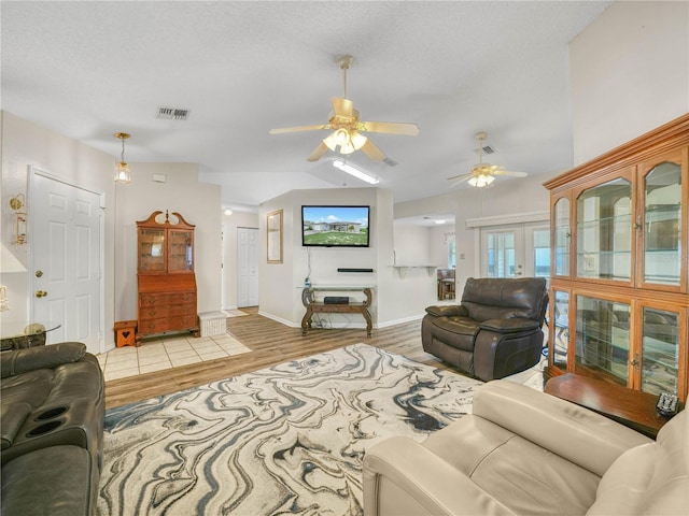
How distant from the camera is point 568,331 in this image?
2139 mm

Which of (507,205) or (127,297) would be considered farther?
(507,205)

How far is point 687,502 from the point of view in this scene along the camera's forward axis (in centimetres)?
49

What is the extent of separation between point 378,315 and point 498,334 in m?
2.52

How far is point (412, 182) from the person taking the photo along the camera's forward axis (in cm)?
569

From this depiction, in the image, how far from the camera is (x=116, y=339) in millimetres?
4023

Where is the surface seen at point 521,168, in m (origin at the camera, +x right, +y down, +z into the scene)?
(2.91, -1.48, 4.82)

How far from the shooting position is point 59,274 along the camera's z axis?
3271 millimetres

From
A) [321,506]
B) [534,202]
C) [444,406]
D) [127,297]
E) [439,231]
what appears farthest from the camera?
[439,231]

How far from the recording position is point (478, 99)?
2889mm

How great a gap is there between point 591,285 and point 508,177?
3.85 metres

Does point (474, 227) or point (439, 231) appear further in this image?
point (439, 231)

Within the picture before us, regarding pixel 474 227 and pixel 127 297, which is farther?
pixel 474 227

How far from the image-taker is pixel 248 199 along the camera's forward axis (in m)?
6.36

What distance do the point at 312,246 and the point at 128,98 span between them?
3167 millimetres

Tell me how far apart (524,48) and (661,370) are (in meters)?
2.29

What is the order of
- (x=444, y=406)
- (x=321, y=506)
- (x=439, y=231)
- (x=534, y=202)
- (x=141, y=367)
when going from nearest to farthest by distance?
1. (x=321, y=506)
2. (x=444, y=406)
3. (x=141, y=367)
4. (x=534, y=202)
5. (x=439, y=231)

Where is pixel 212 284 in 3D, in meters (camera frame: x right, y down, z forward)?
(-2.20, 0.44, 4.90)

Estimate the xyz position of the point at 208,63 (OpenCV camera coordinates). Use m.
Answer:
(-1.06, -1.51, 2.28)

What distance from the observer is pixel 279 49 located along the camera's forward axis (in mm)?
2172

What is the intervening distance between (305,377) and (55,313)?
9.38 feet

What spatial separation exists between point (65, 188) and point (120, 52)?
210cm

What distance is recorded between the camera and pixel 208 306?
4.90 m
